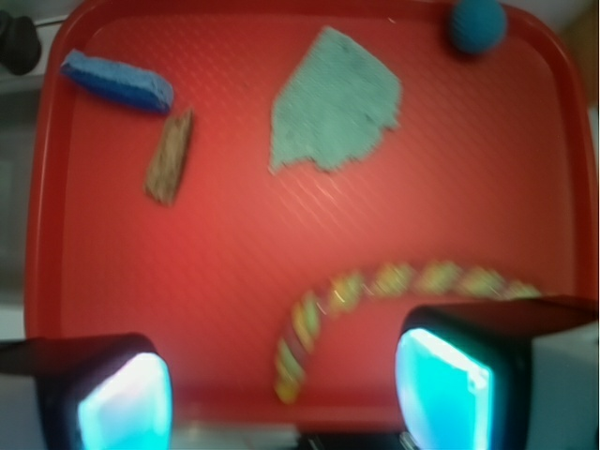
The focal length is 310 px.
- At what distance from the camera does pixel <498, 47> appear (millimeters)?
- 222 millimeters
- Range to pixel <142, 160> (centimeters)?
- 21.2 centimeters
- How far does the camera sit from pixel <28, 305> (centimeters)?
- 18.8 centimeters
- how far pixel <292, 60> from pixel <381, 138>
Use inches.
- 3.3 inches
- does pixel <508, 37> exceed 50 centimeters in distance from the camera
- nope
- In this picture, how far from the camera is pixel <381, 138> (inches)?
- 8.4 inches
